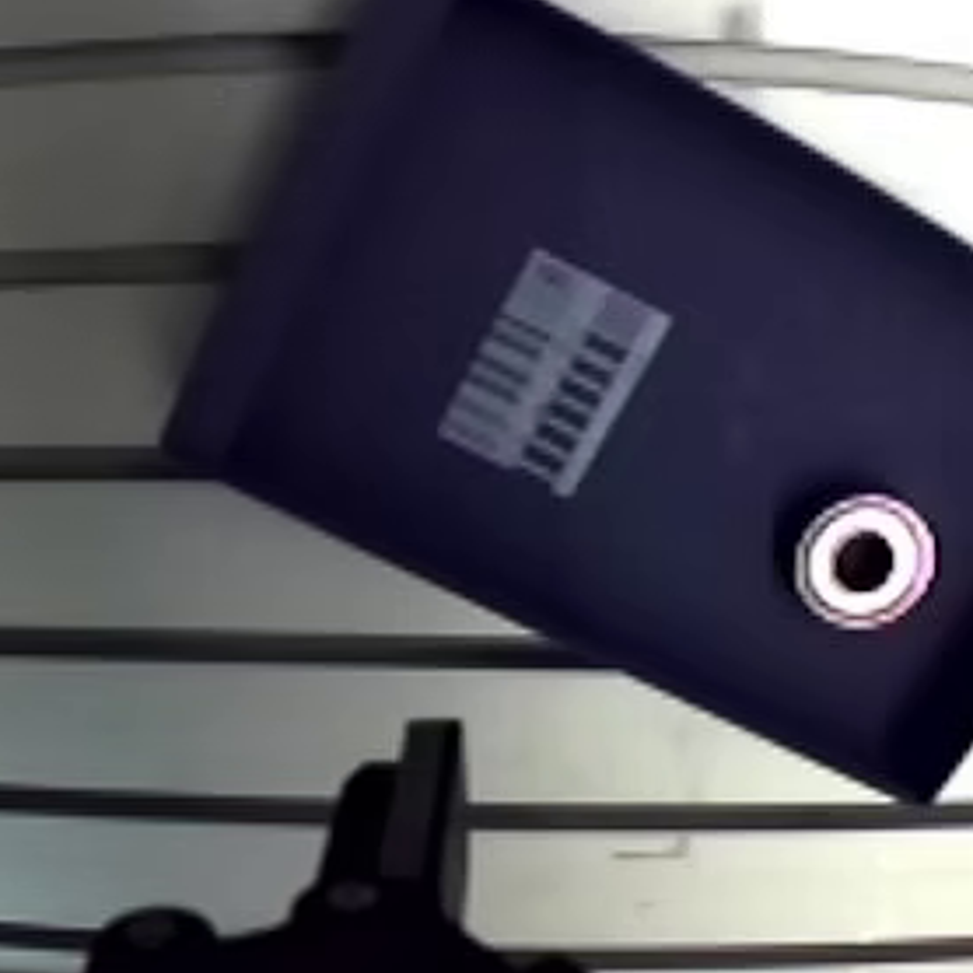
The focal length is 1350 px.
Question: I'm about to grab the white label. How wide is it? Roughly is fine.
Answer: 36 millimetres

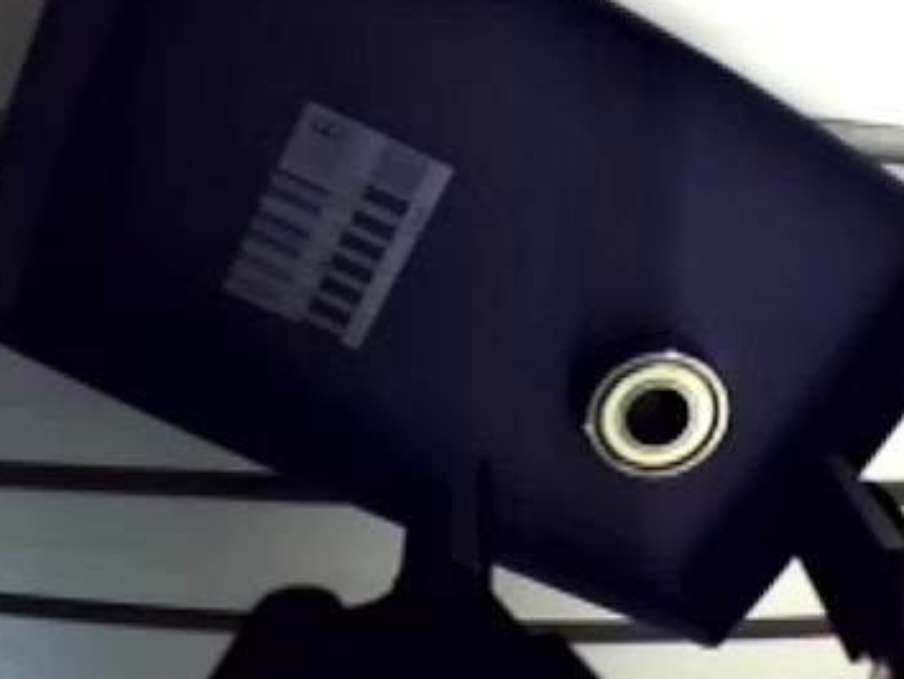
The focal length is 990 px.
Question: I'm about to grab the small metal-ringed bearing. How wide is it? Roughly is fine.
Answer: 34 millimetres

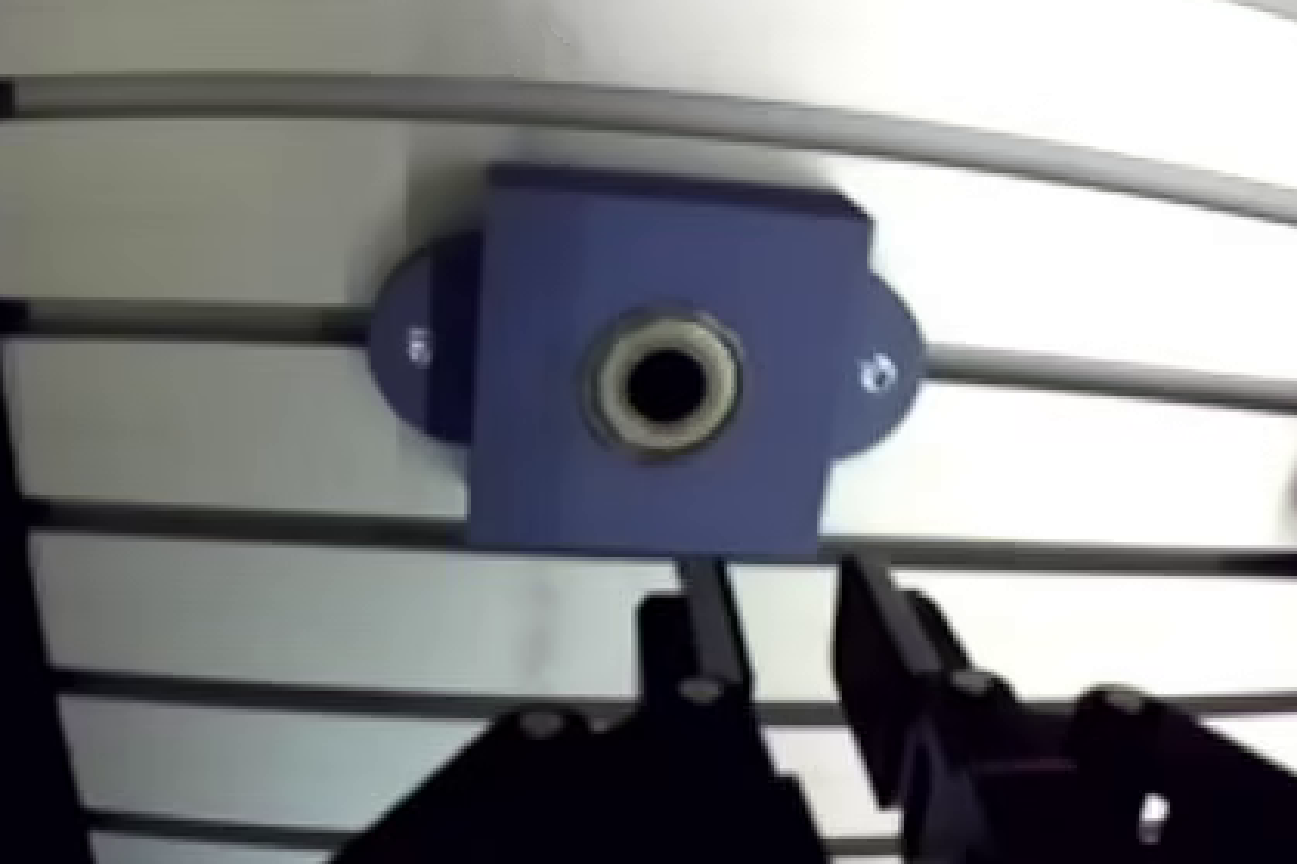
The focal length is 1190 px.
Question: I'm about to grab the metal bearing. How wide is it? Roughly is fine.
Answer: 30 millimetres

